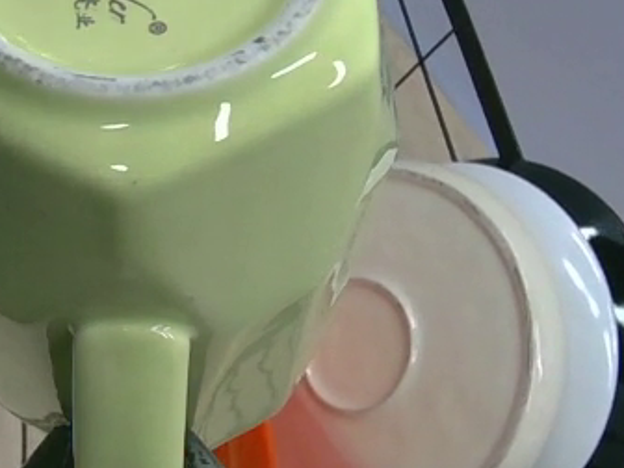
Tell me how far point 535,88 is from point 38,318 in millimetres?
627

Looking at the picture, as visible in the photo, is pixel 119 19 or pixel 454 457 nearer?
pixel 119 19

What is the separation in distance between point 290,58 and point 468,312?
1.092ft

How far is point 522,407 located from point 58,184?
33.2 cm

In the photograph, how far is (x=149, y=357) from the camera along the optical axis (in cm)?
9.9

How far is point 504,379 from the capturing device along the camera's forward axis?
39.2 centimetres

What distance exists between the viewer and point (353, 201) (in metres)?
0.11

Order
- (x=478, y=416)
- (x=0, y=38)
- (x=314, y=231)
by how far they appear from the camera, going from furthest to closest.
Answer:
(x=478, y=416) > (x=314, y=231) > (x=0, y=38)

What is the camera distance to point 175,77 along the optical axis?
8.5 cm

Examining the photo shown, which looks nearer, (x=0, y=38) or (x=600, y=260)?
(x=0, y=38)

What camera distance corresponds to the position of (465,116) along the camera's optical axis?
711 mm

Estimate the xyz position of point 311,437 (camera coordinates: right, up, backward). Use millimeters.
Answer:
(-3, -111, -450)

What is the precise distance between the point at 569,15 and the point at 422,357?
1.111 feet

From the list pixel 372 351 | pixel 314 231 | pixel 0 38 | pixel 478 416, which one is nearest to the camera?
pixel 0 38

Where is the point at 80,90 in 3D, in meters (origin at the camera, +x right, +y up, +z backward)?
(-0.024, 0.015, -0.082)

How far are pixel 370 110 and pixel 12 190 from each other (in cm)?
4.3

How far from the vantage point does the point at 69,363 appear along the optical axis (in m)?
0.10

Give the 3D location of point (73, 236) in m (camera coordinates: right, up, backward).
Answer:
(-0.027, 0.000, -0.089)

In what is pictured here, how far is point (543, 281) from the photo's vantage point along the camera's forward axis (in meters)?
0.40

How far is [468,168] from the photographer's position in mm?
456

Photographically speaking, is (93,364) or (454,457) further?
(454,457)

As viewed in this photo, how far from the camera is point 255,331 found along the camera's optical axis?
11.0cm

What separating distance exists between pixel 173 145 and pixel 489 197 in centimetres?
35.3
